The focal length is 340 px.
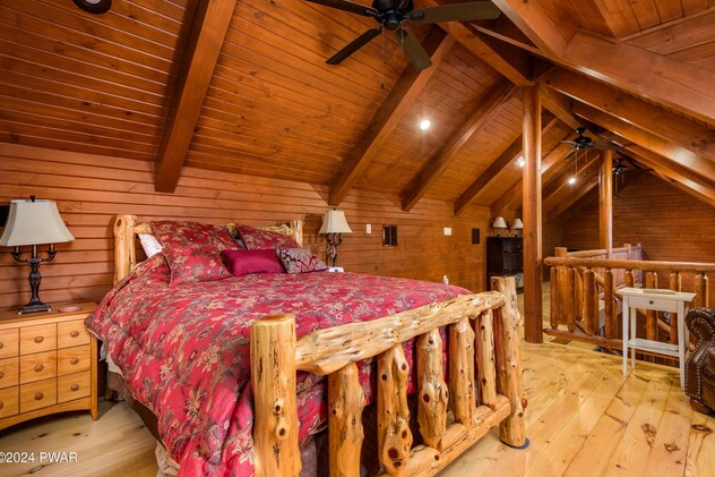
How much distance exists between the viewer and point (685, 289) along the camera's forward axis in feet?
24.7

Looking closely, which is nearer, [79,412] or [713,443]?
[713,443]

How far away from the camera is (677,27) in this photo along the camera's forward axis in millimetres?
1961

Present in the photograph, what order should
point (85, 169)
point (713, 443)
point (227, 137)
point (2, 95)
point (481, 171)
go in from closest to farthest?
point (713, 443), point (2, 95), point (85, 169), point (227, 137), point (481, 171)

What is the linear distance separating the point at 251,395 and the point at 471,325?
127cm

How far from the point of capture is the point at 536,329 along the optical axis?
11.4 feet

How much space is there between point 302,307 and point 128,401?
153cm

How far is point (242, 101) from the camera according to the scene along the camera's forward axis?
9.83ft

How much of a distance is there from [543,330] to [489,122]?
2891mm

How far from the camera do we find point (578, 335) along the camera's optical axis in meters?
3.34

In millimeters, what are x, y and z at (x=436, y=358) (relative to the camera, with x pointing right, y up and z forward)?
(331, -504, 1441)

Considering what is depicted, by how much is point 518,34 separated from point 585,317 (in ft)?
8.63

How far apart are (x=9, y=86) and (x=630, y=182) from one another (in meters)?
10.9

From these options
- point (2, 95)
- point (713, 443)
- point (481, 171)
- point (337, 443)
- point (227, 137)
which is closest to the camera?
point (337, 443)

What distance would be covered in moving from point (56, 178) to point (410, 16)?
2730 millimetres

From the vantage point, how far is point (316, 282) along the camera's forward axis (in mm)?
2283

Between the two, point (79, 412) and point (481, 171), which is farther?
point (481, 171)

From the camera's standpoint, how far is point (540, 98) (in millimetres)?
3699

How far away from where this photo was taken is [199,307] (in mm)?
1503

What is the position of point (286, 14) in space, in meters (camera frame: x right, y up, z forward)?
(-0.54, 1.72, 2.62)

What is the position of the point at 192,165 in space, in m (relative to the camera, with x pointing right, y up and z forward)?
(-1.56, 0.68, 3.23)

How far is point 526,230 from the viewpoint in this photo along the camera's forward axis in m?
3.59

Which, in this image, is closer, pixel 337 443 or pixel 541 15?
pixel 337 443
